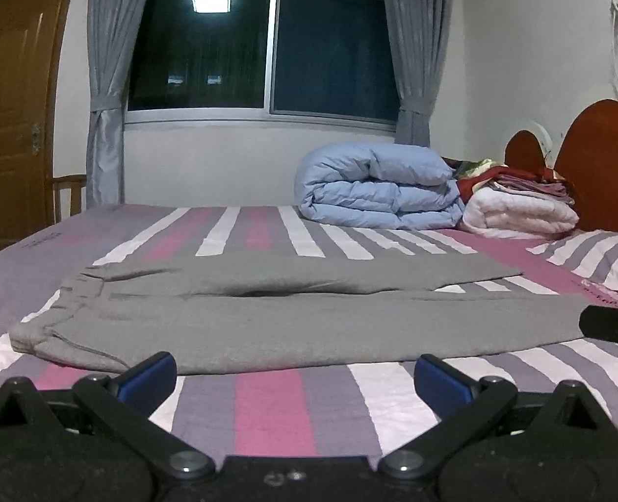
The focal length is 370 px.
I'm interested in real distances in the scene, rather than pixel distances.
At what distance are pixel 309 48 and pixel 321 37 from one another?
0.336 feet

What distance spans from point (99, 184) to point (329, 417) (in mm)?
1809

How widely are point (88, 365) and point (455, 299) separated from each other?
497 millimetres

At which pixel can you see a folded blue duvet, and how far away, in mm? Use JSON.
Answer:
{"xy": [380, 192], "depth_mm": 1121}

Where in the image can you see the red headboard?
(615,168)

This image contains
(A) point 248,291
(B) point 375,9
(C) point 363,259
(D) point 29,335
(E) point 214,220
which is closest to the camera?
(D) point 29,335

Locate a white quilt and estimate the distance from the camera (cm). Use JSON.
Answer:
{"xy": [522, 217], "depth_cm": 112.9}

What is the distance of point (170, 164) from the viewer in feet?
5.950

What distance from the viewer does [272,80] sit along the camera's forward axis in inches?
74.30

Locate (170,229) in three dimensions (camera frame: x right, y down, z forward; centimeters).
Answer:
(-38.4, -6.4, 97.1)

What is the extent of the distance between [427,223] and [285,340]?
90.3cm

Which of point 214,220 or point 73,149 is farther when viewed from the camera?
point 73,149

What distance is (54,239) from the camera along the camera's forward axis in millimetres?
776

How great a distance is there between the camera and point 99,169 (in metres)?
1.616

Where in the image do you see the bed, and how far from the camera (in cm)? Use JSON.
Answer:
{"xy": [287, 423], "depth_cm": 24.6}

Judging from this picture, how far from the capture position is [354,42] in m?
1.931

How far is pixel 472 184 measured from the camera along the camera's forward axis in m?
1.136

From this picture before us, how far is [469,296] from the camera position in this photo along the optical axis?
0.541 metres

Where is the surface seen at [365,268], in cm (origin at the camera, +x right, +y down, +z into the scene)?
(9.8, 3.0, 63.3)

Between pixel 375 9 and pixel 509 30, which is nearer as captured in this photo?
pixel 509 30

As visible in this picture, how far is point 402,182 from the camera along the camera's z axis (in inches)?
44.36
